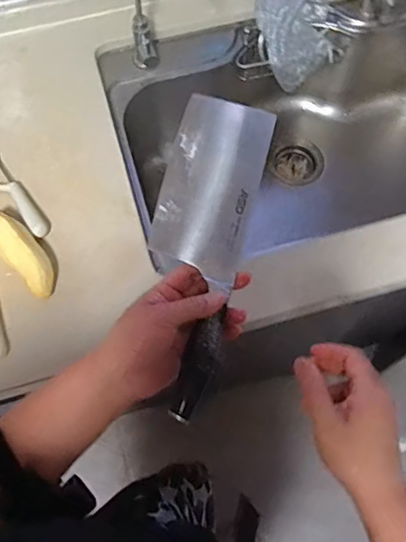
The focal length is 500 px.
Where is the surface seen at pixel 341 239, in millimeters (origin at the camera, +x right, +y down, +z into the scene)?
(190, -43, 690)

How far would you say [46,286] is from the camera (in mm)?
651

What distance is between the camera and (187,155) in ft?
1.551

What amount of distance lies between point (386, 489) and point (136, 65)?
29.14 inches

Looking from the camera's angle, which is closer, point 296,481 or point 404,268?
point 404,268

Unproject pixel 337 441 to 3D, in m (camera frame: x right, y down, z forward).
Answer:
(0.106, 0.134, 0.394)

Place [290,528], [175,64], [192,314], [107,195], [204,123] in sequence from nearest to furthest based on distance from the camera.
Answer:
[192,314] < [204,123] < [107,195] < [175,64] < [290,528]

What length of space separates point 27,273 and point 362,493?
46.6 cm

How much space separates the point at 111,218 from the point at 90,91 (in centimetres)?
24.0

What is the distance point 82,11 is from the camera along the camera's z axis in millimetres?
818

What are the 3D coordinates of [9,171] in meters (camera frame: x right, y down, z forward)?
(-0.285, -0.146, 0.739)

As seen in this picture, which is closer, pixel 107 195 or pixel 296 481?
pixel 107 195

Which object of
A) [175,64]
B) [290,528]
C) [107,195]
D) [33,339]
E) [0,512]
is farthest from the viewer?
[290,528]

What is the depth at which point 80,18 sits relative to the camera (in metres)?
0.821

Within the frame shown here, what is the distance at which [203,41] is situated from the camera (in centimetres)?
87.1

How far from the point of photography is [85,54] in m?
0.818

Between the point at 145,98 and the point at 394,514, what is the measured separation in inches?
28.05

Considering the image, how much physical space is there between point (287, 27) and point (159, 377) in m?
0.670

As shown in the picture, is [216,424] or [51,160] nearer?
[51,160]

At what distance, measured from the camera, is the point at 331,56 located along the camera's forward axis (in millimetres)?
877

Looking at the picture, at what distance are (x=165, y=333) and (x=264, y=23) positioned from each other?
65.2 centimetres

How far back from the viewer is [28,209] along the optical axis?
689mm

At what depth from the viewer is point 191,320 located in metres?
0.436
